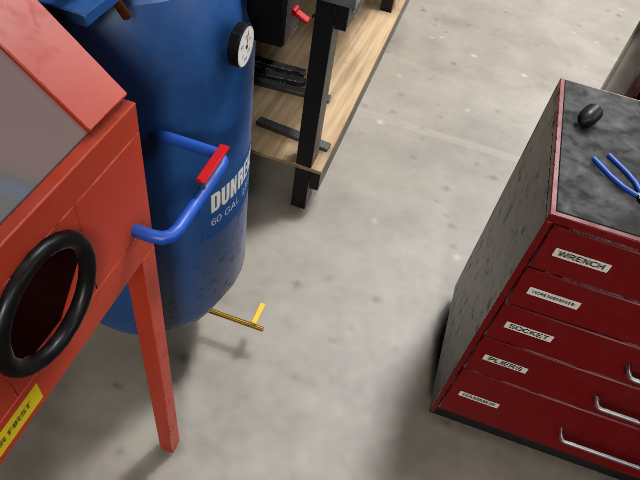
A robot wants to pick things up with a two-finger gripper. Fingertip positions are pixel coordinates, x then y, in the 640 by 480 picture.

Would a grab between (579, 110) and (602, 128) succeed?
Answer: Yes

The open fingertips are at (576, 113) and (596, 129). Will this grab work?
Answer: Yes

